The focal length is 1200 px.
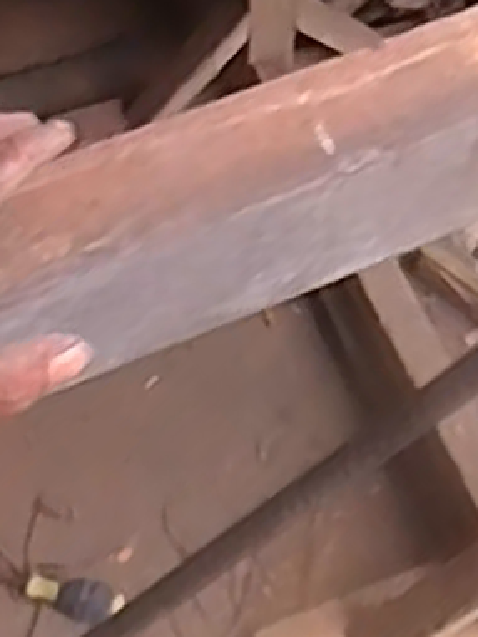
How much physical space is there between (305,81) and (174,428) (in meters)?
0.88

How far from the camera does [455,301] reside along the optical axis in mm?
1469

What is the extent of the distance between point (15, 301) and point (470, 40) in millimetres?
234

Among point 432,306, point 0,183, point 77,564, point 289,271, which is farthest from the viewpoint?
point 432,306

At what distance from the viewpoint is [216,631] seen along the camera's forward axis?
1312 mm

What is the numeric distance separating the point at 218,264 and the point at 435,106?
0.12m

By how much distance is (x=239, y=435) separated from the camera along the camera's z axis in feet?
4.55

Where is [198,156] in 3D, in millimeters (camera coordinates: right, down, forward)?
(-18, -70, 518)

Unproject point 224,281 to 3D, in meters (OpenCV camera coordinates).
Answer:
(-0.007, -0.017, 0.563)

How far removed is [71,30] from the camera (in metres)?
1.88

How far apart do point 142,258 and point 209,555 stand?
1.885ft

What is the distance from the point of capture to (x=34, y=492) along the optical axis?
4.431 feet

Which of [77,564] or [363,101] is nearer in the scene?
[363,101]

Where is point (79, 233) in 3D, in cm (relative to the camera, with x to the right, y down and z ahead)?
(-6.7, -3.6, 50.5)

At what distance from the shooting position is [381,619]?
4.165 ft

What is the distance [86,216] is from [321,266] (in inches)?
5.39

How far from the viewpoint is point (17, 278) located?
494mm

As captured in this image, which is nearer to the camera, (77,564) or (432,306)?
(77,564)

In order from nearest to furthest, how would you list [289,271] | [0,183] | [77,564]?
[0,183] → [289,271] → [77,564]

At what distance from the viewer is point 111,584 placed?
1317 mm

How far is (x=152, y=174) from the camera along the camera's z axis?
515mm

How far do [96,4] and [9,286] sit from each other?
1.45 metres
